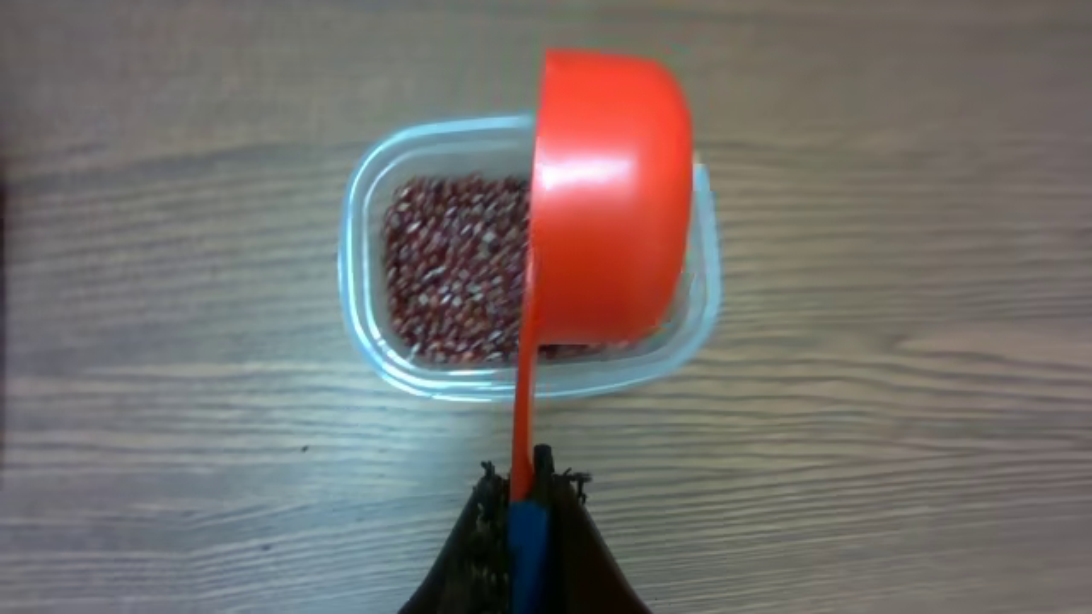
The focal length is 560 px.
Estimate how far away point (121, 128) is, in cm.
29.1
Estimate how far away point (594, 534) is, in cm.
7.1
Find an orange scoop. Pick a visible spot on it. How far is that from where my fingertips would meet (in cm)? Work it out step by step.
Where the fingertips would meet: pixel (540, 508), depth: about 9.5 cm
Orange scoop: pixel (611, 188), depth: about 9.1 cm
Ahead = object depth - fingertip depth = 9.1 - 9.5 = -0.4 cm
Right of the fingertips: about 1.2 cm
Down from the fingertips: about -5.4 cm
Straight-line distance = sqrt(ahead^2 + right^2 + down^2) = sqrt((-0.4)^2 + 1.2^2 + (-5.4)^2) = 5.5 cm
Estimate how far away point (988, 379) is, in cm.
33.0
